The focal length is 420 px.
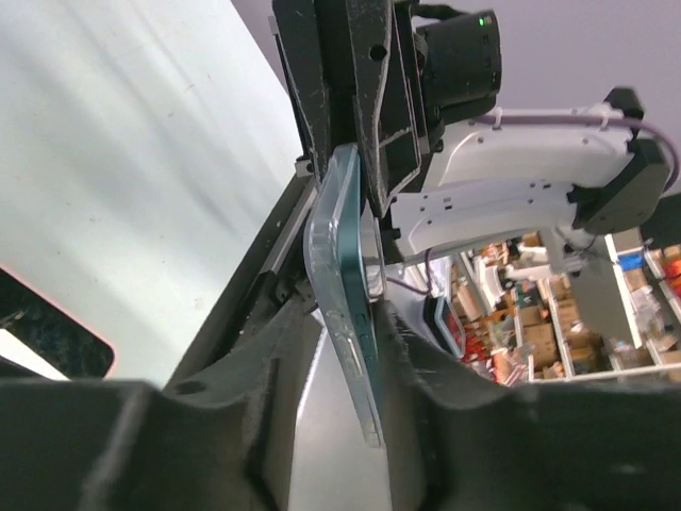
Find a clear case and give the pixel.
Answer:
[328,266]

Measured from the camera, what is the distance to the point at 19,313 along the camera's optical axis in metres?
0.262

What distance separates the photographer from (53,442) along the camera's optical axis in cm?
3.2

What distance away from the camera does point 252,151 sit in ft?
1.802

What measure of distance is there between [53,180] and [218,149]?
20.3cm

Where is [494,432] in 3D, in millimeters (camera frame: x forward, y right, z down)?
(47, 17, 20)

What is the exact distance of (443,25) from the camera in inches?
11.26

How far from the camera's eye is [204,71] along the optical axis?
504 millimetres

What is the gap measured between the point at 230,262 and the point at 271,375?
37.8cm

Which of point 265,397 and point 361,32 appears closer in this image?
point 265,397

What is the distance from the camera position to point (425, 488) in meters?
0.075

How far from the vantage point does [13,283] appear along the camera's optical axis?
26.3cm

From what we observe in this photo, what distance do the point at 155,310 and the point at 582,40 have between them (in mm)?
662

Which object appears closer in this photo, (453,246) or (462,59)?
(462,59)

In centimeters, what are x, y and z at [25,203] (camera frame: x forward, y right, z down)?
(29.1, -22.6, -3.9)

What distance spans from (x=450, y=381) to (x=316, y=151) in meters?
0.136

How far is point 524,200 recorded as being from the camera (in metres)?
0.456

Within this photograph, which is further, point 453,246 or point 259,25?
point 259,25
